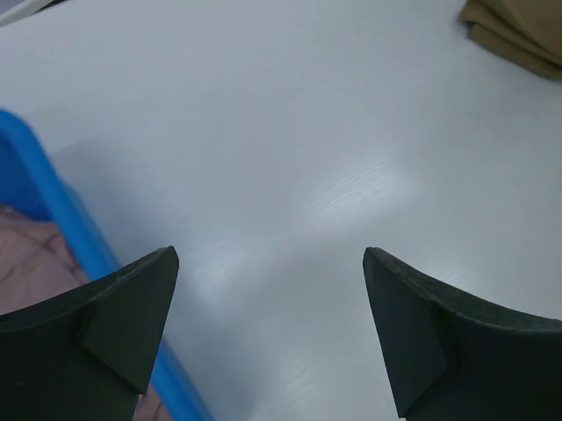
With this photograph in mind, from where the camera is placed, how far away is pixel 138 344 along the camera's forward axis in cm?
10.9

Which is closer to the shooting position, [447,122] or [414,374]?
[414,374]

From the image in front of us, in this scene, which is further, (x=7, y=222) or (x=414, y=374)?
(x=7, y=222)

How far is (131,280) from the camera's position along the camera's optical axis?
105 mm

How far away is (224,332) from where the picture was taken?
36.6cm

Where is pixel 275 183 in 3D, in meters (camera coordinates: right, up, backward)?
(-0.009, 0.036, -0.396)

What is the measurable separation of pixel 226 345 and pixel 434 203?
285 mm

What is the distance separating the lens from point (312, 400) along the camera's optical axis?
0.360m

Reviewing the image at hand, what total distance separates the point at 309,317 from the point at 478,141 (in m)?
0.295

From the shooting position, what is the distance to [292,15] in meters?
0.435

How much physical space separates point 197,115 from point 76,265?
208 mm

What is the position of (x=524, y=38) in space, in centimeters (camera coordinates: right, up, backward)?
(29.5, 21.7, -41.6)

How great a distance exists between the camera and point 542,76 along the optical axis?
0.439 m

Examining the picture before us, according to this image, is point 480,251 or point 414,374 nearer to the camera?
point 414,374

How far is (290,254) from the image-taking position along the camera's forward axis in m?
0.383

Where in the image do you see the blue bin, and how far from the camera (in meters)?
(61, 219), 0.258 meters

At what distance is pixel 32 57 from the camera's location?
1.338 feet

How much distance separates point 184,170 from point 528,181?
41.1 cm
